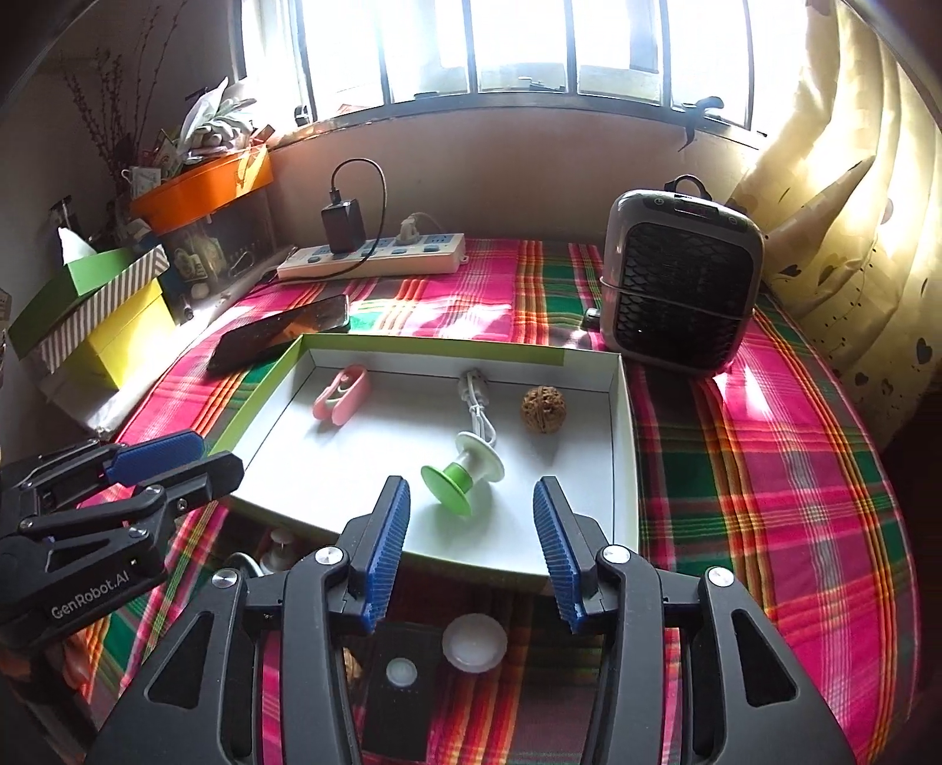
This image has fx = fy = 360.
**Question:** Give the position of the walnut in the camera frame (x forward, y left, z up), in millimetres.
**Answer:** (209, -44, -9)

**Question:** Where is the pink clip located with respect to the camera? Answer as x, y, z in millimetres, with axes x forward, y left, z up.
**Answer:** (247, 89, -1)

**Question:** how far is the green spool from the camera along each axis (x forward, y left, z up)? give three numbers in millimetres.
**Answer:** (177, 3, -43)

